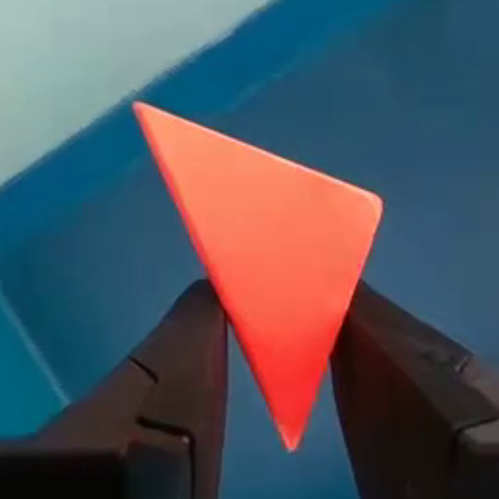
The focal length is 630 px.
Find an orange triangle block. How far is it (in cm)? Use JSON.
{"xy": [280, 220], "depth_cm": 9.9}
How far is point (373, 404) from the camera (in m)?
0.082
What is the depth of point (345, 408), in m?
0.094
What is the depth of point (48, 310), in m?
0.258
